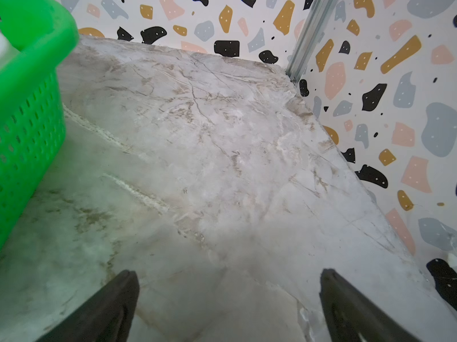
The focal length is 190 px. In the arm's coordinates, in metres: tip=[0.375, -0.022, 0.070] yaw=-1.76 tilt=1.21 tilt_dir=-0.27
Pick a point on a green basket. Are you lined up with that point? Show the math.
Green basket: pixel (11, 114)
Spot straight below the gripper: (213, 302)
Gap right in the image ~ -0.108 m
Gap up in the image ~ 0.048 m
Image right, in the arm's axes = (cos(yaw), sin(yaw)) = (cos(-1.76), sin(-1.76)) = (-0.188, -0.982)
Image up, in the arm's axes = (-sin(yaw), cos(yaw)) = (0.982, -0.188)
Move = gap right * image right + gap up * image up = -0.108 * (-0.188, -0.982) + 0.048 * (0.982, -0.188) = (0.067, 0.097) m
Goal = tip + move = (0.375, -0.022) + (0.067, 0.097) = (0.442, 0.075) m
Length of the move = sqrt(0.067**2 + 0.097**2) = 0.118 m
Lined up (within 0.02 m)? 0.118 >= 0.02, so no
